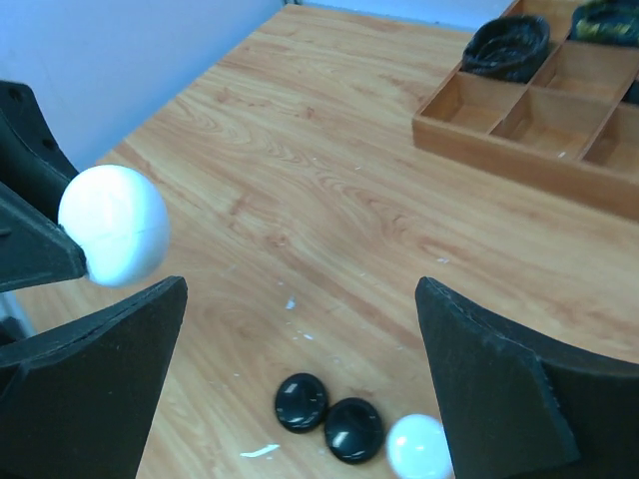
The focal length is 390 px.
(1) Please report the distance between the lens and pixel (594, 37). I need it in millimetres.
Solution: 418 millimetres, roughly.
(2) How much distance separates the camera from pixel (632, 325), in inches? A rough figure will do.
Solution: Maybe 12 inches.
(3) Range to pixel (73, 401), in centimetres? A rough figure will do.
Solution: The camera is 8 centimetres from pixel (73, 401).
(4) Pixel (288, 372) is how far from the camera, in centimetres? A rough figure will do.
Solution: I'd estimate 36 centimetres.
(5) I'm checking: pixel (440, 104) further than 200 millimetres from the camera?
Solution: Yes
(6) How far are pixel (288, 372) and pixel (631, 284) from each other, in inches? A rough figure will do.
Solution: They're about 12 inches apart.
